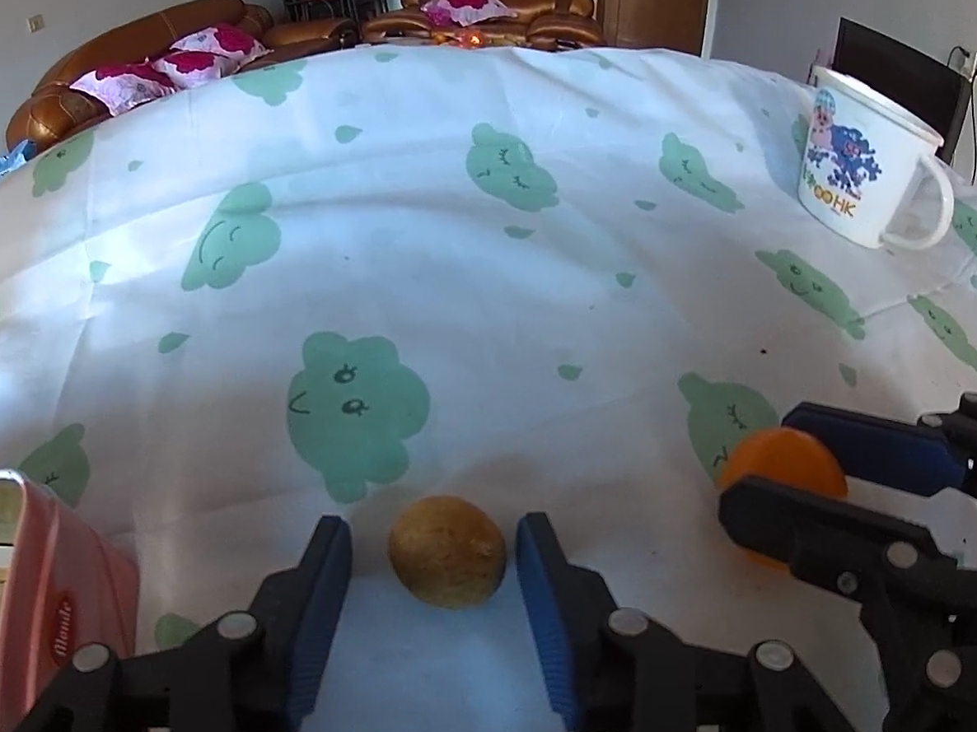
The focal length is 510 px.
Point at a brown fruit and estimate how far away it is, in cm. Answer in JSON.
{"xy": [446, 561], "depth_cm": 10.3}
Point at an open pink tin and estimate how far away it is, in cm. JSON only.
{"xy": [65, 610], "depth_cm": 8.4}
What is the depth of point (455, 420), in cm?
15.0
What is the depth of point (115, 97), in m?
1.492
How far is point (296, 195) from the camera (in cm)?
22.6
